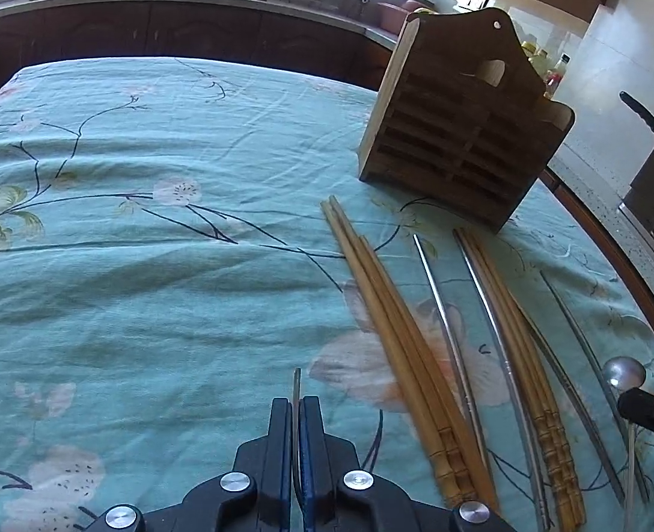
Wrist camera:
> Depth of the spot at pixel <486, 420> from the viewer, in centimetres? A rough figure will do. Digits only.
17
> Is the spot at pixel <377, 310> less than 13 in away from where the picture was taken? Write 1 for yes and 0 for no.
1
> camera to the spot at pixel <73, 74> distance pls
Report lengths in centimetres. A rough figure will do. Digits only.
32
